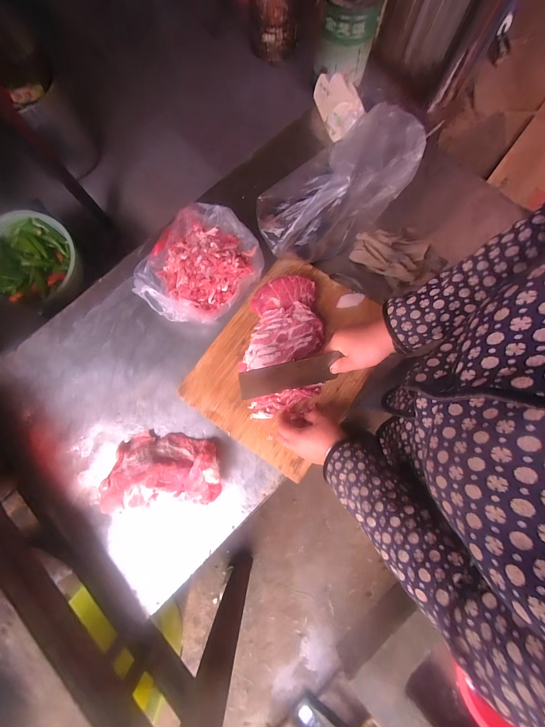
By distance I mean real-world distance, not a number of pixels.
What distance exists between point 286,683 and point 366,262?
1.448 metres

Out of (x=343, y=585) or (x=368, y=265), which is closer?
(x=368, y=265)

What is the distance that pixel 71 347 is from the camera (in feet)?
1.926

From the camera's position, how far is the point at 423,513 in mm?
317

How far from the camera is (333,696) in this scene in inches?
38.79

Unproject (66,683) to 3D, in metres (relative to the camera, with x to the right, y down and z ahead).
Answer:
(-0.287, 0.444, 0.354)

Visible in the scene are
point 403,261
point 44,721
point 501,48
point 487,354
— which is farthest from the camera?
point 501,48

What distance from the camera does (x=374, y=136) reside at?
0.526 metres

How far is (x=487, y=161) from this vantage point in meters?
1.460

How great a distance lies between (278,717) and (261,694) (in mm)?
86

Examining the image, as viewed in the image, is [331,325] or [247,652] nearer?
[331,325]

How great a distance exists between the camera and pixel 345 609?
103.5 centimetres

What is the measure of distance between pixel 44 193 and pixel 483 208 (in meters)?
1.816

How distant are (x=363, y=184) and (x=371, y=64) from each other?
1.453 meters

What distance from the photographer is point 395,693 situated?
858 millimetres

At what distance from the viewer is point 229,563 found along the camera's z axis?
1075mm

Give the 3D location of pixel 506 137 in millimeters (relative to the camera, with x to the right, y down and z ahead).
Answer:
(1129, -1093, 1455)

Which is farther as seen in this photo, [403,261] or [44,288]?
[44,288]

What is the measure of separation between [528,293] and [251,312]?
0.448 meters

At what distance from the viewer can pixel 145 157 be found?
1.434m

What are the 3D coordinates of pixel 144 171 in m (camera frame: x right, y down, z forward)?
(-0.663, -0.974, 1.452)

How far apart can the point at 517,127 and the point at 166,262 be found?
1.880 m

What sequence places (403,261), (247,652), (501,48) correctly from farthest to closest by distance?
(501,48)
(247,652)
(403,261)
